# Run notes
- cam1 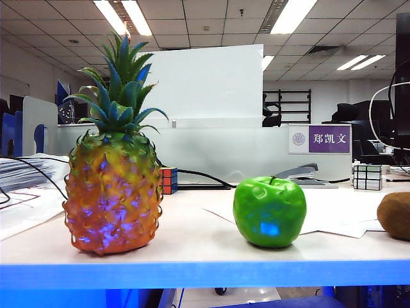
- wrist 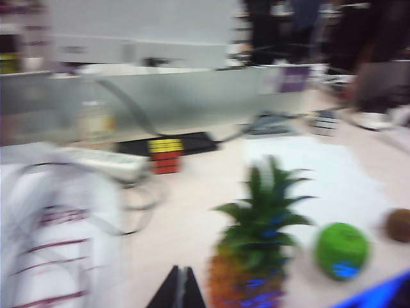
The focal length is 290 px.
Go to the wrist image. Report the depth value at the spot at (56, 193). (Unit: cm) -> 50.9 cm
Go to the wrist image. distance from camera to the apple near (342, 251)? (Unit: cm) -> 40.8 cm
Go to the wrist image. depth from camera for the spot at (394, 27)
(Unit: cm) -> 108.0 cm
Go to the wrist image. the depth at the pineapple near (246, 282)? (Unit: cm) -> 31.9 cm
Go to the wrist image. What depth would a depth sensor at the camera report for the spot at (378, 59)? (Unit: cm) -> 112.6 cm
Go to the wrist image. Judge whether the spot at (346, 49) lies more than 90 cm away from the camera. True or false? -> true
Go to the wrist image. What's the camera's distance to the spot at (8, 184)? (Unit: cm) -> 44.7 cm
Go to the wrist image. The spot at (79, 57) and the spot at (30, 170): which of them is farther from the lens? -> the spot at (79, 57)
